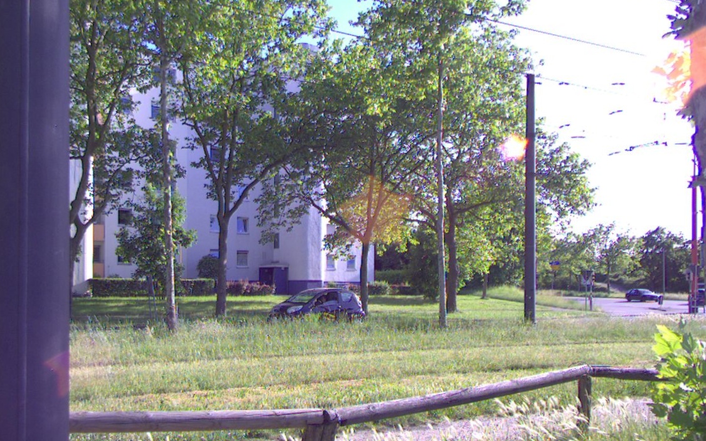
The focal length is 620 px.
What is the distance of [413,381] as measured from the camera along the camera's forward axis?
847cm

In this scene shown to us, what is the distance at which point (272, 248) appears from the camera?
54.1 metres

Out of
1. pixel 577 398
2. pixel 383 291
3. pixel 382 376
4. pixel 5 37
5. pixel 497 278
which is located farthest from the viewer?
pixel 497 278

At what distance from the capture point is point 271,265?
169ft

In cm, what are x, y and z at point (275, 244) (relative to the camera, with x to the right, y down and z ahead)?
(-677, 201, 5373)

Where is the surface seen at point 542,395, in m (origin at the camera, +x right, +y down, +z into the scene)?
(2.27, 2.06, 7.79)

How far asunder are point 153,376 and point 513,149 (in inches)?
1025

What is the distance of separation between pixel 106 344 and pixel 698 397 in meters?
9.44

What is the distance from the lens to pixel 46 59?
72.4 inches

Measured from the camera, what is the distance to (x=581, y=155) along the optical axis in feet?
113

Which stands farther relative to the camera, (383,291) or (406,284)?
(406,284)

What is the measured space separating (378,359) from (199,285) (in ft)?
116

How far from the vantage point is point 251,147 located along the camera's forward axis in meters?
29.5

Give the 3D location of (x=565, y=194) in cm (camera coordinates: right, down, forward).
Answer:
(1057, -113, 3346)

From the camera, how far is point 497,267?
6931 cm

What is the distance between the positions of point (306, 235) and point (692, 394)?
156 ft

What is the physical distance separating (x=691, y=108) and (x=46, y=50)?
447 cm

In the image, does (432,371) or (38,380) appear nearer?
(38,380)

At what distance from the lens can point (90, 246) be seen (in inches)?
1728

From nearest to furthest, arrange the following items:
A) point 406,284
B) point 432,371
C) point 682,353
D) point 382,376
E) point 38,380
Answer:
point 682,353, point 38,380, point 382,376, point 432,371, point 406,284

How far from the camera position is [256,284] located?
154ft

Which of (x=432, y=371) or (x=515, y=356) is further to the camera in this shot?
(x=515, y=356)

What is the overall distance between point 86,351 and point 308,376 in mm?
4326
